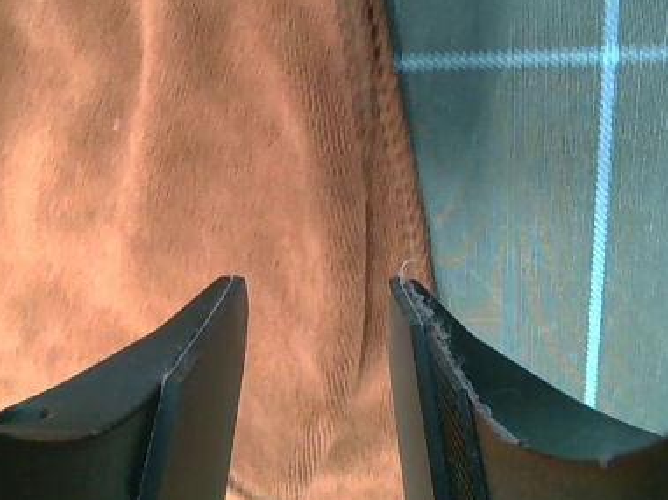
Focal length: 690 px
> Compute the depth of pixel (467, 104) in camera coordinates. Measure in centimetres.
16.5 centimetres
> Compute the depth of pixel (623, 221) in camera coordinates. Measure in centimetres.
16.7 centimetres
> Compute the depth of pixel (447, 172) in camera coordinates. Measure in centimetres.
17.5 centimetres
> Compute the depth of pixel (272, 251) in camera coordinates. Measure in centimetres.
19.9 centimetres
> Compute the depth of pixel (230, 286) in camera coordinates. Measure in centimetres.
13.7 centimetres
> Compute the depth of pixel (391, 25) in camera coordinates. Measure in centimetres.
16.2 centimetres
